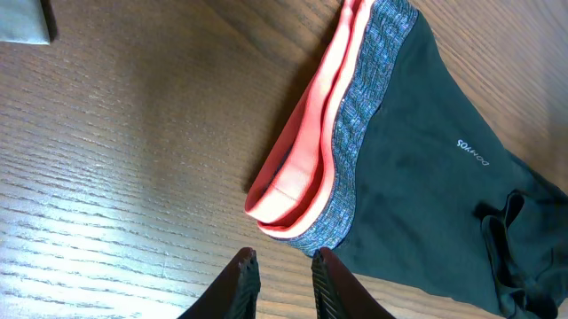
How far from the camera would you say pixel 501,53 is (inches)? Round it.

12 inches.

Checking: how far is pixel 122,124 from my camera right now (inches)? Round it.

6 inches.

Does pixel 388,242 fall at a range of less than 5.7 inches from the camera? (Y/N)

N.

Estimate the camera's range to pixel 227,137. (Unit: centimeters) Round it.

19 centimeters.

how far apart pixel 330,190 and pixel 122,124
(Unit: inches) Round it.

5 inches.

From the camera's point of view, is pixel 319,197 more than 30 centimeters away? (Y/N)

N.

